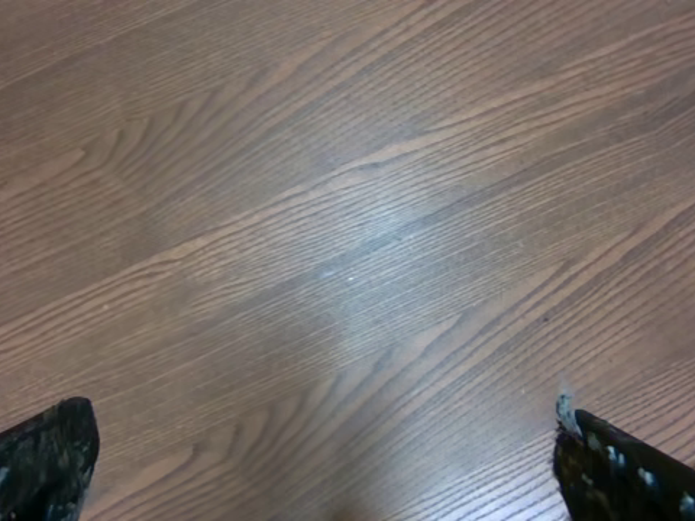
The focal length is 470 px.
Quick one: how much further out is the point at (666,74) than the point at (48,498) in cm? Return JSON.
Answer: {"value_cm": 37.4}
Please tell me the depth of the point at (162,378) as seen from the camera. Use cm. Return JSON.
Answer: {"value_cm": 39.5}
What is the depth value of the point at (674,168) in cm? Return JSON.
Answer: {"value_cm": 43.9}
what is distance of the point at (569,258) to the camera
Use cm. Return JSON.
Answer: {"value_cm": 42.3}
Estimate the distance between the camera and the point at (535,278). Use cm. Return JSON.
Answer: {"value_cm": 42.0}
